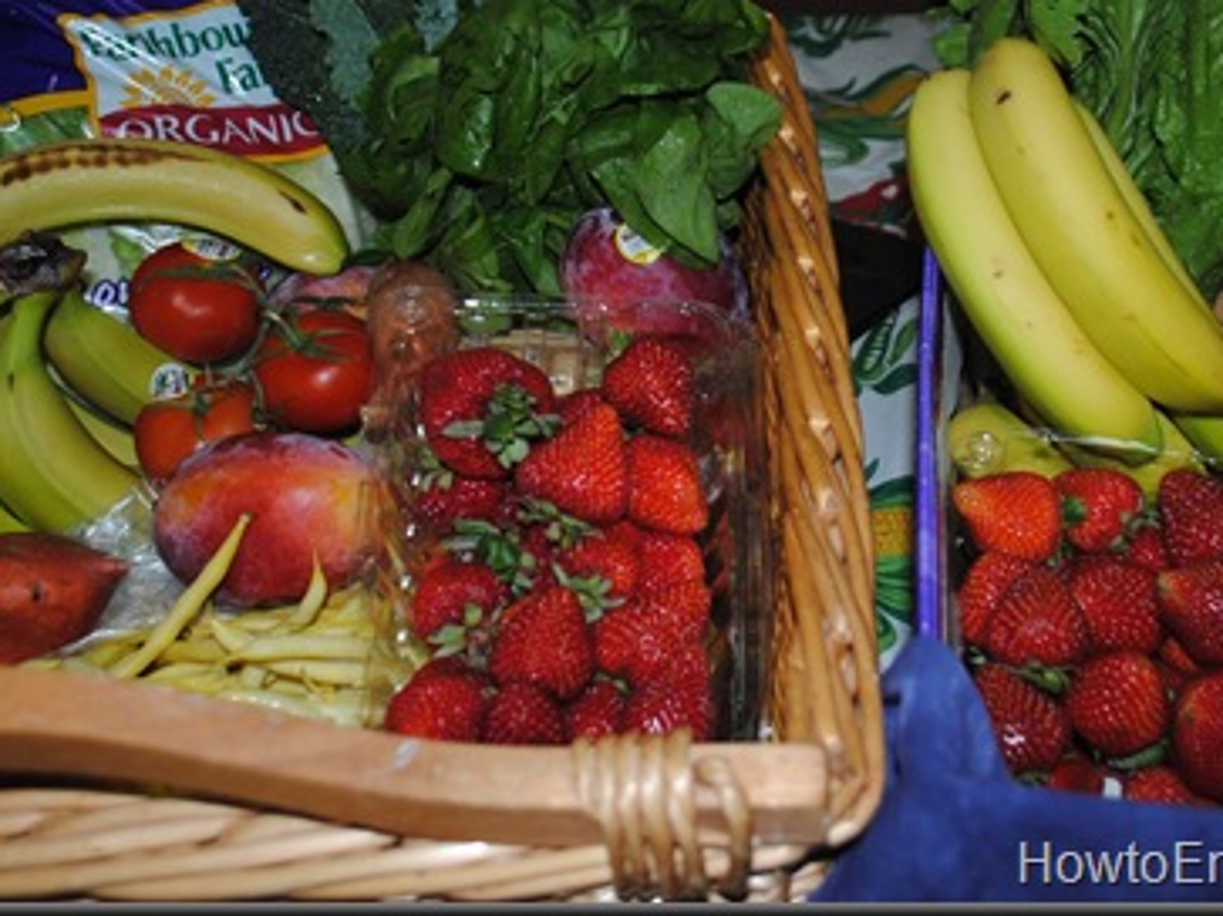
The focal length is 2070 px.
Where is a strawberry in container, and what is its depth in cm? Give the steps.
Location: (581, 527)
Endpoints: (574, 739), (591, 301)
Apparent size = √((591 − 574)² + (739 − 301)²) = 438 px
Real size ≈ 16.8 cm
Distance = focal length × real size / apparent size = 2070 × 16.8 / 438 = 79.4 cm
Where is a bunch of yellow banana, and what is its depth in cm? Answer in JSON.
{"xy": [42, 345], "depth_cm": 93.8}
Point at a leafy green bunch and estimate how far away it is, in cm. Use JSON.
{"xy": [513, 72], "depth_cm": 86.5}
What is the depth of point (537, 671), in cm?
74.7
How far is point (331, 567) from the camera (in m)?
0.85
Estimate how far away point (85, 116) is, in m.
1.00
